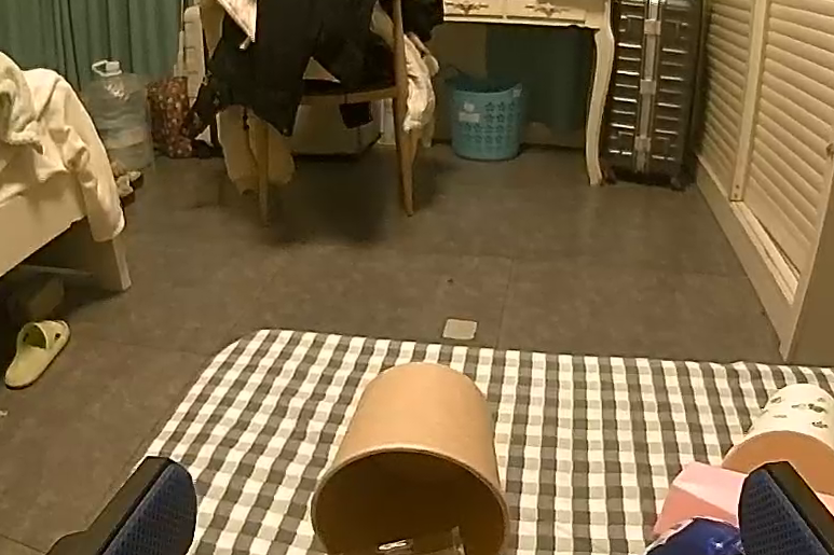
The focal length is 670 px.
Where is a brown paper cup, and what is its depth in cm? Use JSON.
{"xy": [414, 470], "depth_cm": 28.7}
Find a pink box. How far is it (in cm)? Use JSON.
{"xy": [702, 489], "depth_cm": 28.7}
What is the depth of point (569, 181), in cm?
239.5
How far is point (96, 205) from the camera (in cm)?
138.1
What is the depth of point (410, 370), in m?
0.332
